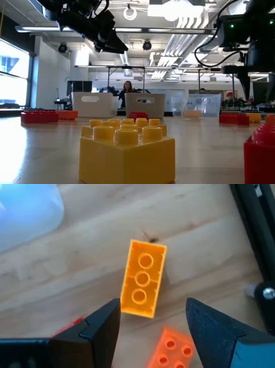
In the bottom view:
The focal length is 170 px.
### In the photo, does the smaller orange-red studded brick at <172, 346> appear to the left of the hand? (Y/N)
N

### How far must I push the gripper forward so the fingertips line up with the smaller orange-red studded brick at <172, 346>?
2.3 cm

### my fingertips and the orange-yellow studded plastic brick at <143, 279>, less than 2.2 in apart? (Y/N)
Y

